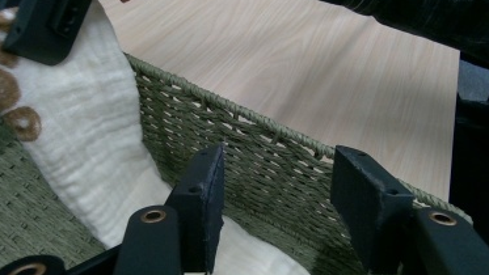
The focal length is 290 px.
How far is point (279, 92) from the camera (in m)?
0.363
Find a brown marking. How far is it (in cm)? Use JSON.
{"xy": [21, 118], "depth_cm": 13.3}
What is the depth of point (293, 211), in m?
0.226
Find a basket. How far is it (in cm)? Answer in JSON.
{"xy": [278, 161], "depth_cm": 18.9}
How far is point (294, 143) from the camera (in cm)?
17.0
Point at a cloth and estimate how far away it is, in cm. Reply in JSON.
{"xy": [66, 104], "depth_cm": 14.6}
